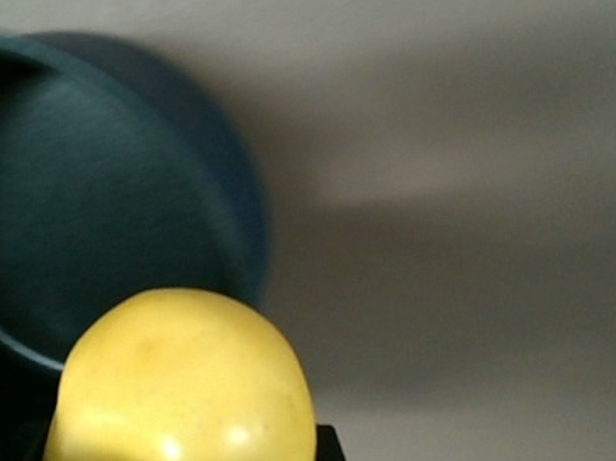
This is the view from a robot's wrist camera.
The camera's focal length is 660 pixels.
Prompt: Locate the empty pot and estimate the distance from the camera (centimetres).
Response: (0, 253), 27 centimeters

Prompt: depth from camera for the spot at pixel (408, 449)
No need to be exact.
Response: 29 centimeters.

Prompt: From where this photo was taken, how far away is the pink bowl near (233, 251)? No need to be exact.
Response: No pink bowl in view.

